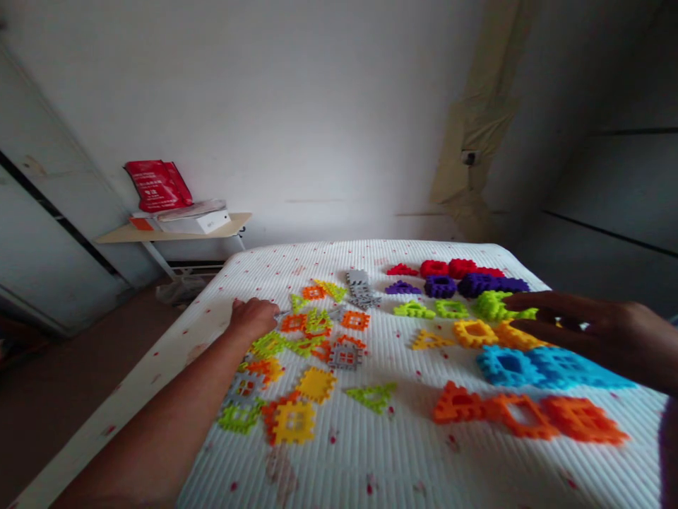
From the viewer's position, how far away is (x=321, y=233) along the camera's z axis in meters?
1.537

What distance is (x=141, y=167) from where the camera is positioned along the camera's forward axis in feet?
3.579

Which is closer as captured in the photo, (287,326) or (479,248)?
(287,326)

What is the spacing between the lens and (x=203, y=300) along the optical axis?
1.724ft

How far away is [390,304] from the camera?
500mm

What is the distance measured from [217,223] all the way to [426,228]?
4.046 ft

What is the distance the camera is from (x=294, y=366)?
37.0 centimetres

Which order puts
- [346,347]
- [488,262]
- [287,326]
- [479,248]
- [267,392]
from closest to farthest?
[267,392], [346,347], [287,326], [488,262], [479,248]

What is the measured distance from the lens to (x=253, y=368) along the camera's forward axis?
35.4cm

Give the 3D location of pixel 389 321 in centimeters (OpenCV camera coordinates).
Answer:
(9.9, 17.7, 45.3)

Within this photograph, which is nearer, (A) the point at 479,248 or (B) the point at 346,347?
(B) the point at 346,347

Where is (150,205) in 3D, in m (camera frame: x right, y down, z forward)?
(-1.057, -0.365, 1.168)

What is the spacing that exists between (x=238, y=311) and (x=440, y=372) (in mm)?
359

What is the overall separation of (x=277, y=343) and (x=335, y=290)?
20.0cm

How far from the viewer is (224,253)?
1.585 m

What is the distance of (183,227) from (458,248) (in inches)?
49.29

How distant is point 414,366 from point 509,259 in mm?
479

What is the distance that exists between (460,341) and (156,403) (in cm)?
43.8

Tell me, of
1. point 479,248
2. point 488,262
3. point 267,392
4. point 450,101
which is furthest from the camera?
point 450,101

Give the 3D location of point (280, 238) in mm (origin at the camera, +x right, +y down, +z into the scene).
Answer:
(-418, -148, 1530)

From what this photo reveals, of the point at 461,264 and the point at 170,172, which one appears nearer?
the point at 461,264

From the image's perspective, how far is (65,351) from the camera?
1152 millimetres

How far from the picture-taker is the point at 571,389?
13.27 inches
